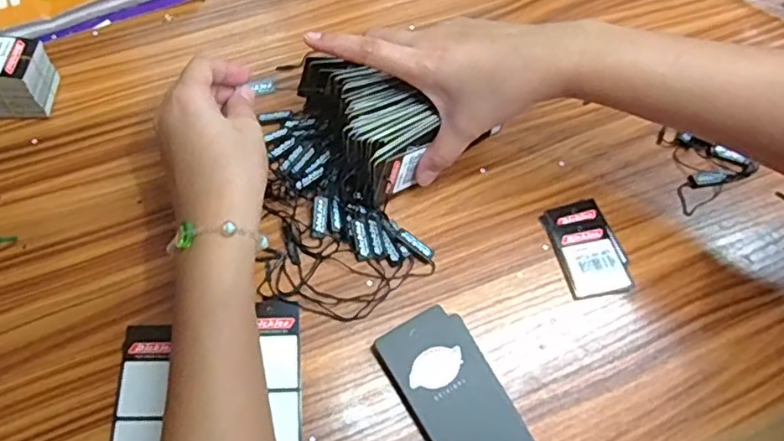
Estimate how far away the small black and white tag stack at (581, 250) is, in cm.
40.5
